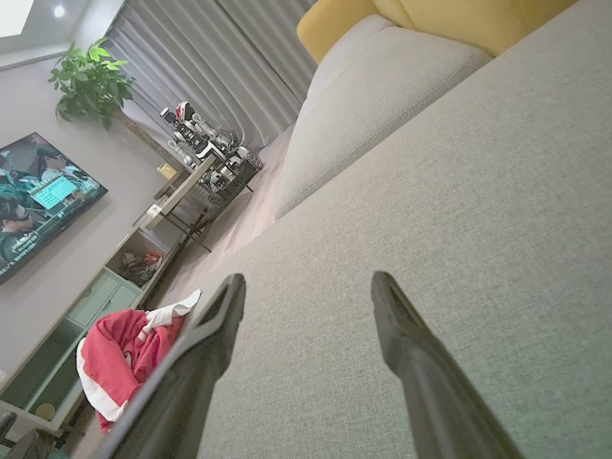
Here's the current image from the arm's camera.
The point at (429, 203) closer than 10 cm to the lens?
no
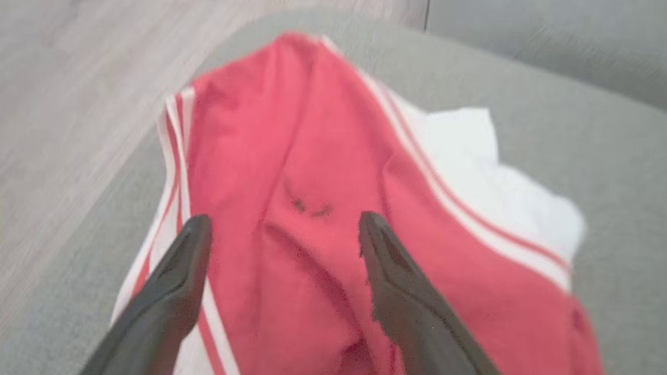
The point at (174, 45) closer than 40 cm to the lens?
no
